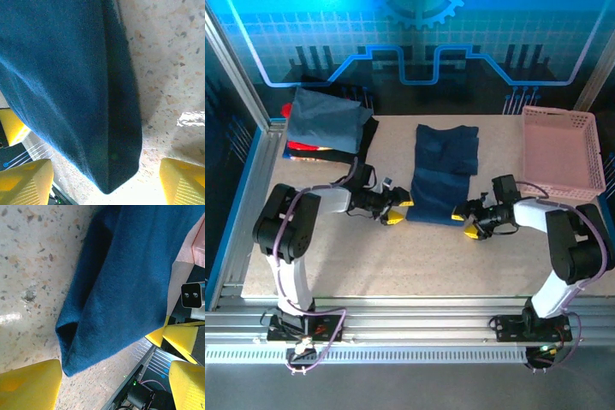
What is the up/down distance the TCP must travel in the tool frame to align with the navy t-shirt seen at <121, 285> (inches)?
Up by 1.5 inches
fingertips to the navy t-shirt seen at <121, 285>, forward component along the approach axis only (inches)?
Approximately 1.3 inches
